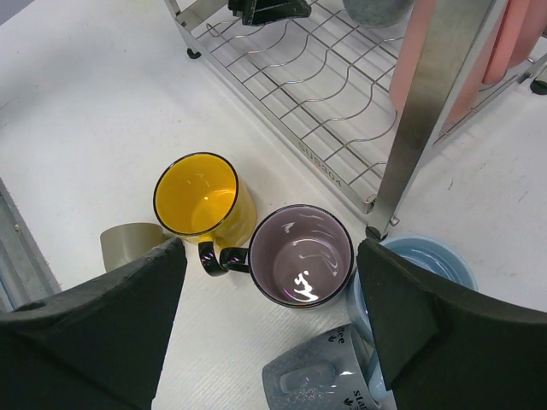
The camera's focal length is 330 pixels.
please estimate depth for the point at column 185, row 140 45.4 centimetres
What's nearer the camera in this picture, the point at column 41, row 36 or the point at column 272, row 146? The point at column 272, row 146
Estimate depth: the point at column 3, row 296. 42.0 centimetres
